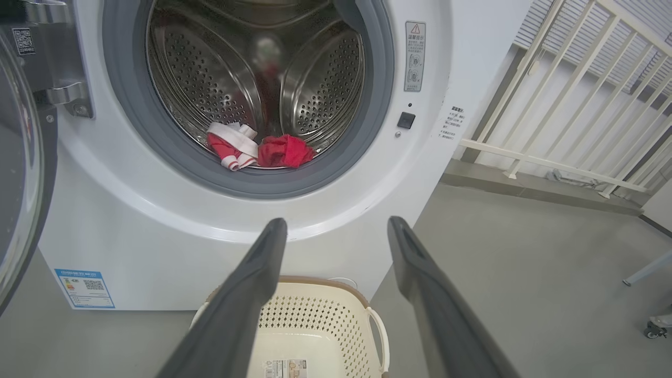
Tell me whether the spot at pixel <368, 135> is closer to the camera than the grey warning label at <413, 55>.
No.
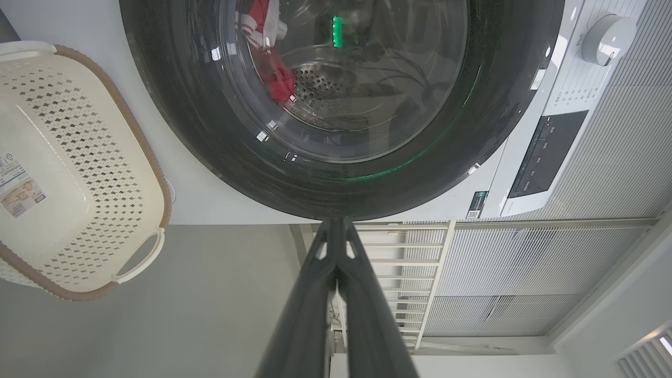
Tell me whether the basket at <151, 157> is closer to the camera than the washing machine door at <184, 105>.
No.
